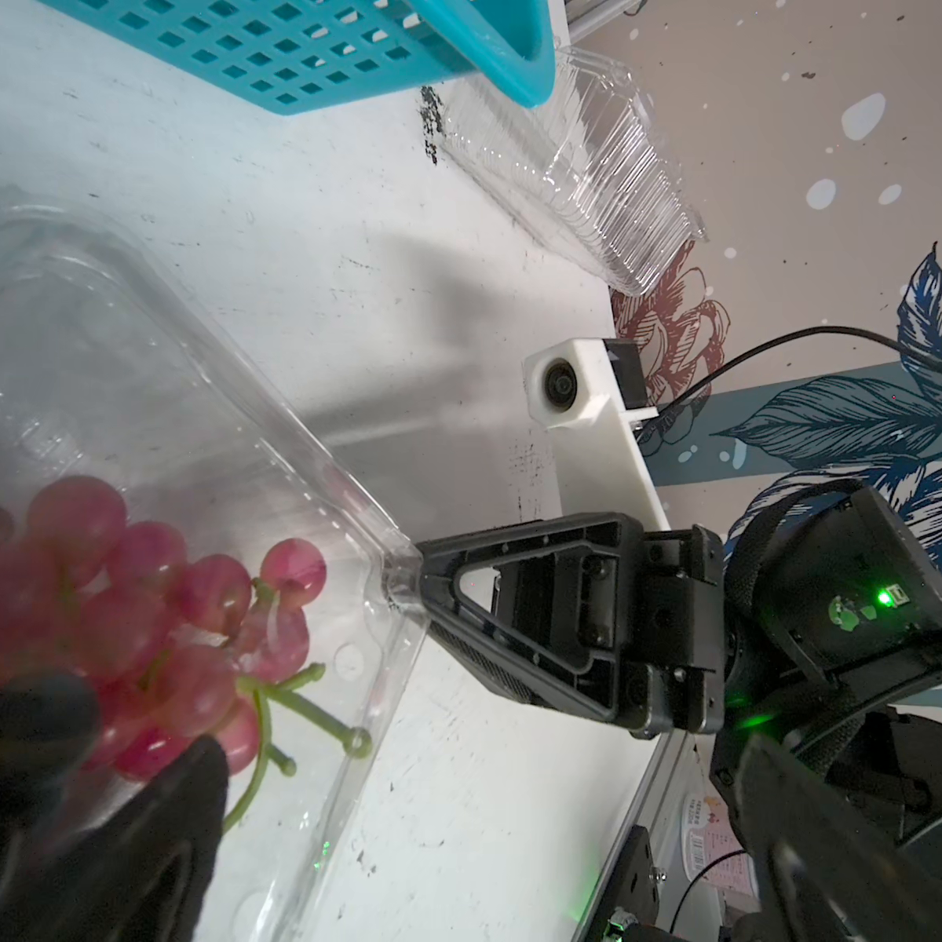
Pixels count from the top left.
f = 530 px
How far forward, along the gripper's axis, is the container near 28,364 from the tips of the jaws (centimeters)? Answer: roughly 7.2 cm
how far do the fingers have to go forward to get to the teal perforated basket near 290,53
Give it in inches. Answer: roughly 5.6 in
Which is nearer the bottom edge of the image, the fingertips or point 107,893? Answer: point 107,893
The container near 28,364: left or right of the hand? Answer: left
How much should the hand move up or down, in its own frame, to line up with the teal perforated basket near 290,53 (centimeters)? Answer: up: 12.0 cm
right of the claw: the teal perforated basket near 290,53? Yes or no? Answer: no
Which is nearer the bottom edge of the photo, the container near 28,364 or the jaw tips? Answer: the jaw tips
